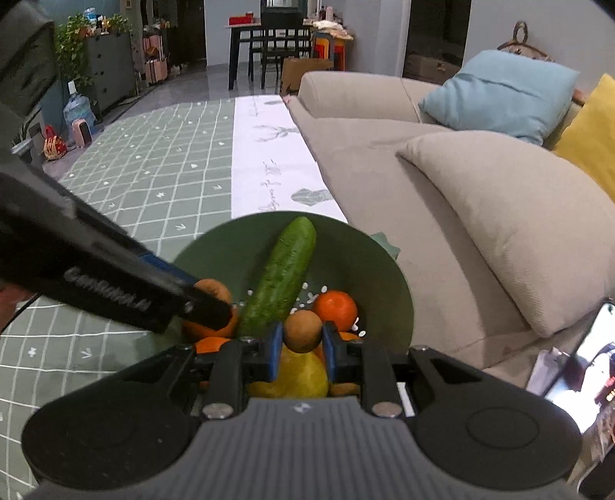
Has the yellow fruit seen at (x=296, y=375) got more than 16 inches of space between it and the camera? Return a boolean.
false

Guess how far the green bowl seen at (x=358, y=262) is from the lens. [inches] Number only.
10.2

The cucumber seen at (x=281, y=277) and the point at (x=232, y=115): which one is nearer to the camera?
cucumber seen at (x=281, y=277)

distance camera the point at (x=249, y=105)
[inches] Number only.
30.4

Which sits closer to the camera, the point at (x=185, y=454) or the point at (x=126, y=185), in this frame?
point at (x=185, y=454)

What's the distance to the point at (x=427, y=150) from the camera position in inches? Number only.
17.2

So is the point at (x=508, y=84) further from the camera than 46 inches, would you say? Return a boolean.
false

How far away from the viewer does the point at (x=291, y=32) sit in inches? Number only.
94.3

